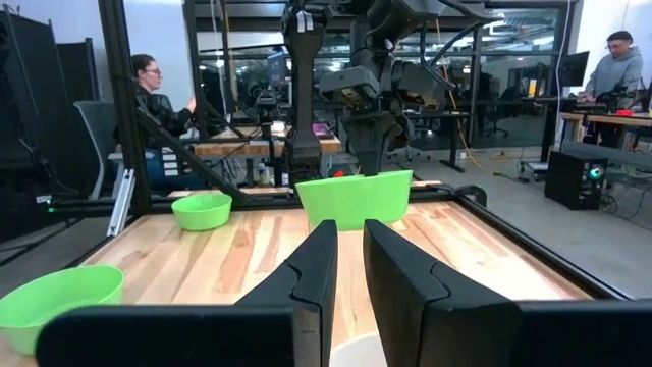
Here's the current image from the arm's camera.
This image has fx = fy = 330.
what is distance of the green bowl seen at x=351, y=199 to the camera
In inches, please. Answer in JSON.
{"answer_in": 11.4}
